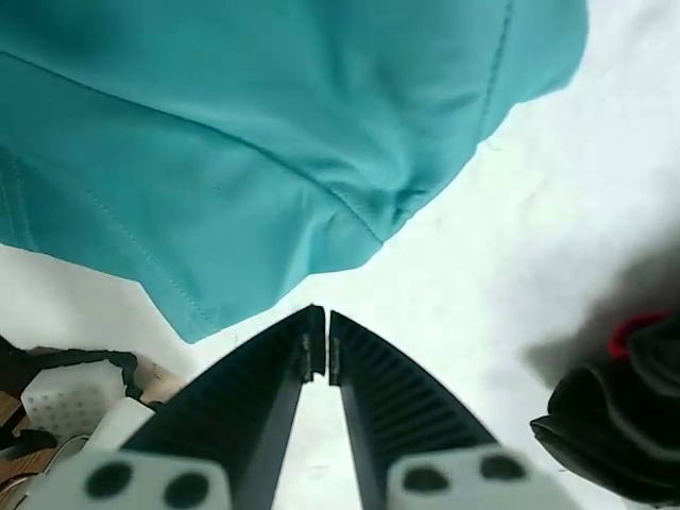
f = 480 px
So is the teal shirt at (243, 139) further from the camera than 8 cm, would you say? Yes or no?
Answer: yes
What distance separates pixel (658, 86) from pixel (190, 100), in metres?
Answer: 0.138 m
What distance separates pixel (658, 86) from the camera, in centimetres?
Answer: 13.0 cm
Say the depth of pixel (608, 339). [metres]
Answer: 0.180 m
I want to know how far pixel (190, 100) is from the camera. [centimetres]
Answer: 15.7 cm
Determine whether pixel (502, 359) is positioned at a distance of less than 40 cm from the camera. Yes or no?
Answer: yes
